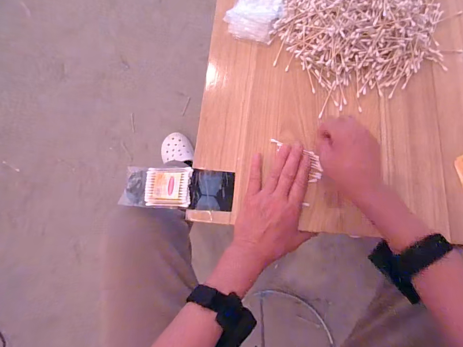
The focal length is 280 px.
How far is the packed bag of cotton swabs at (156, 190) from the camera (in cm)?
44.4
